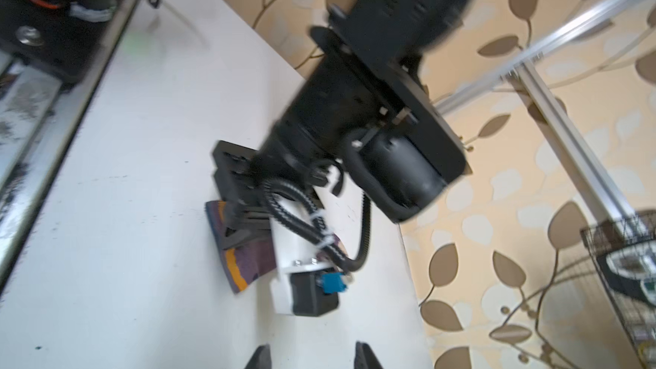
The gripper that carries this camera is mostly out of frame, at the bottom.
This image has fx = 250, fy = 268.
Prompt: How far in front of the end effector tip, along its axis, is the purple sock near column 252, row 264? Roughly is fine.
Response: 181 mm

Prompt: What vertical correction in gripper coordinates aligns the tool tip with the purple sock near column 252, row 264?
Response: 96 mm down

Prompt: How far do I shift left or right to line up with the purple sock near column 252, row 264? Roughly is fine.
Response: 68 mm left

